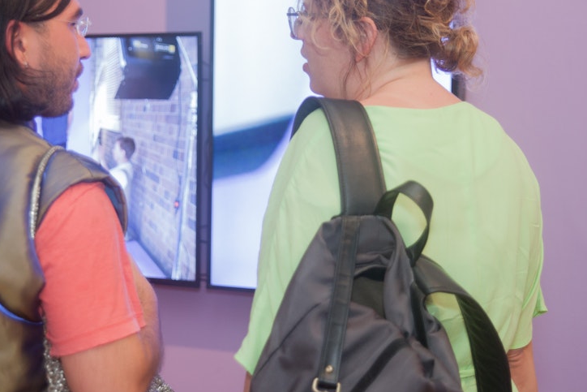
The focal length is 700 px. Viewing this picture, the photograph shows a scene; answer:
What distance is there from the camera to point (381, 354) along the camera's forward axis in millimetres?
821

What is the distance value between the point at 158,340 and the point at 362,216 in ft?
1.33

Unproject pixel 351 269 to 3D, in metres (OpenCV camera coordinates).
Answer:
(0.07, 0.09, 0.87)

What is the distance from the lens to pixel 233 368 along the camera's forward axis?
7.26ft

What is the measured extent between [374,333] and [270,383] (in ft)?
0.47

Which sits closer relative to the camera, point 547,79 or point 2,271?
point 2,271

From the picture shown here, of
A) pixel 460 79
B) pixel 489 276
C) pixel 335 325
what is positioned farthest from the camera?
pixel 460 79

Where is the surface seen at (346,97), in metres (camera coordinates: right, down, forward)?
(0.08, -0.15, 1.10)

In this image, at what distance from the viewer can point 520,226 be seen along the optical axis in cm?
106

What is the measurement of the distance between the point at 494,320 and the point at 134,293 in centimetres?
52

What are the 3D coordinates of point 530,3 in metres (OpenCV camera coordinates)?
(0.65, -0.53, 1.95)

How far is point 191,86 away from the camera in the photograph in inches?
80.1

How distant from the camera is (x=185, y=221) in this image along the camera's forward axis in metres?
2.04

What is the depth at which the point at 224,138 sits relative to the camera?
2004 mm

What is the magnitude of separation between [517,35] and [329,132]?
4.04 feet

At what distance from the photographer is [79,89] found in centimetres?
210

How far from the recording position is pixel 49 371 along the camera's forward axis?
3.31 feet

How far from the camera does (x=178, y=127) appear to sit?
80.8 inches

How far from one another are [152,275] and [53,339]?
112cm

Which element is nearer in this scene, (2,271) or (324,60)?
(2,271)

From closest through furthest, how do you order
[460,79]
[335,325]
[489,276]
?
[335,325] < [489,276] < [460,79]

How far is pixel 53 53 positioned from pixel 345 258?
573 millimetres
